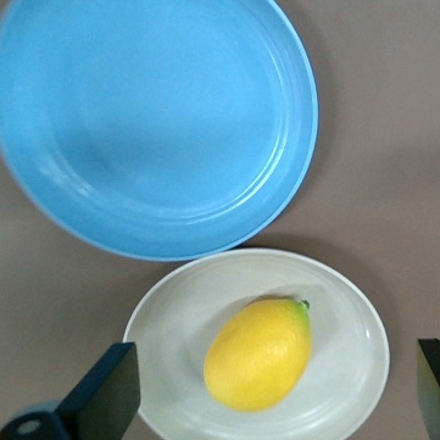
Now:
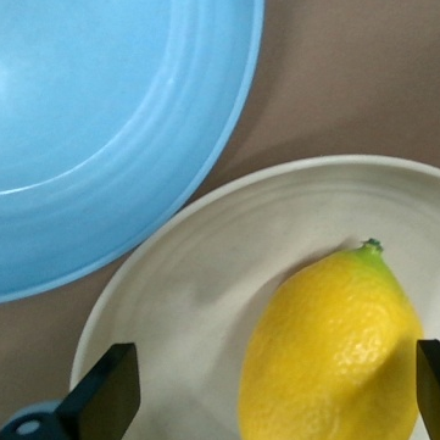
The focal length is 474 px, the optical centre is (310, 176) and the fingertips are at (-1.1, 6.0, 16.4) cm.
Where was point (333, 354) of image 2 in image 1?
[263, 345]
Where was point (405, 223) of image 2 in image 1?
[329, 298]
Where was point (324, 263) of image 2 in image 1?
[278, 302]
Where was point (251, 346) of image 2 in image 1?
[226, 325]
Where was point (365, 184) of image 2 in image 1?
[315, 272]
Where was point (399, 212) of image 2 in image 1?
[328, 291]
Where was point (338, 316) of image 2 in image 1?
[272, 329]
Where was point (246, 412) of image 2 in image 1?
[213, 354]
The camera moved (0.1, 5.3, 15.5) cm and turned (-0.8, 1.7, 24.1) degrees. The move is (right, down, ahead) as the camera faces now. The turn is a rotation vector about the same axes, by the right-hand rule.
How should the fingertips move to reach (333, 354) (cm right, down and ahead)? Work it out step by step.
Match in image 1: (263, 345)
Lens distortion: small, but the parallax is too slight for a reliable depth
Depth: about 14.5 cm
Right of the camera = (x - centre x) * depth / focal length = (333 - 310) * 14.5 / 474 = 0.7 cm
Down from the camera = (y - centre y) * depth / focal length = (354 - 176) * 14.5 / 474 = 5.4 cm
Offset = (right, down, depth) - fingertips = (0.7, 5.4, 14.5) - (-1.1, 6.0, 16.4) = (1.8, -0.6, -1.9) cm
Between the fingers? yes
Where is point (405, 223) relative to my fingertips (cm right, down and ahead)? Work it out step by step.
Match in image 1: (329, 298)
Lens distortion: small
Without the rotation = (329, 298) rotated by (0.8, -1.7, -24.1) degrees = (362, 276)
Parallax in y = 276 - 223 = 53 px
Pixels from centre = 276 - 176 = 100 px
Depth = (focal length * move down - pixels from centre * move ahead) / parallax = (474 * 5.3 - 100 * 15.5) / 53 = (2512.2 - 1550) / 53 = 962.2 / 53 = 18.2 cm
Right of the camera = (x - centre x) * depth / focal length = (405 - 310) * 18.2 / 474 = 3.6 cm
Down from the camera = (y - centre y) * depth / focal length = (223 - 176) * 18.2 / 474 = 1.8 cm
Offset = (right, down, depth) - fingertips = (3.6, 1.8, 18.2) - (-1.1, 6.0, 16.4) = (4.7, -4.2, 1.8) cm
Between the fingers? no
